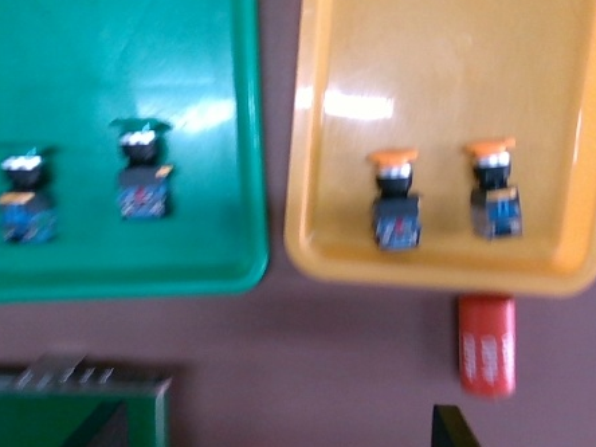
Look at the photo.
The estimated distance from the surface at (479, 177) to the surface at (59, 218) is 34.6 cm.
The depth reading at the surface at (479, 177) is 41.3 cm.
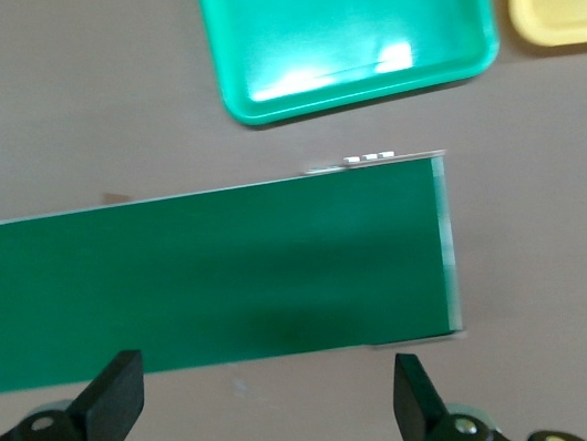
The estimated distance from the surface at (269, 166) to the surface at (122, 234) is 14.8 cm.
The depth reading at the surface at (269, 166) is 41.8 cm.
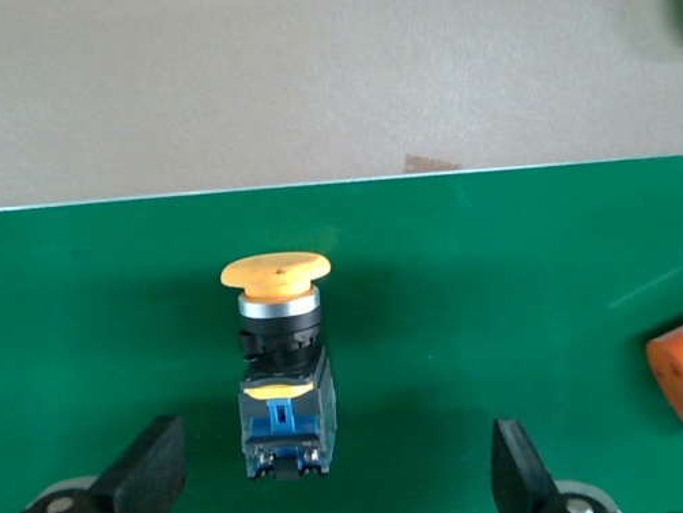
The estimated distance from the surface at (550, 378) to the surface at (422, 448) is 5.8 cm.
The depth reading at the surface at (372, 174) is 27.2 cm.
